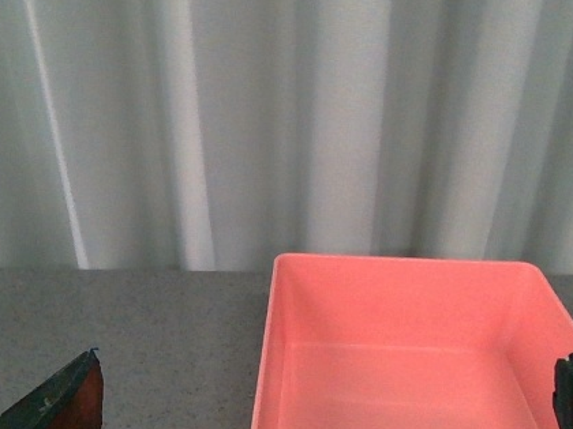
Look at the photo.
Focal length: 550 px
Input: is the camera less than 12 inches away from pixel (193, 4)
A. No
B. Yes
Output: A
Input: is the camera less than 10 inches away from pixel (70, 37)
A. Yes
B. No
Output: B
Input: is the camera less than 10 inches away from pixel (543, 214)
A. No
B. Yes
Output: A
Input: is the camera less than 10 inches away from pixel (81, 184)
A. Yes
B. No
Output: B
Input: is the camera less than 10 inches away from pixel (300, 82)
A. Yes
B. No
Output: B
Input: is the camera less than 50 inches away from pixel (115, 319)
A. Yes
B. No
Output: A
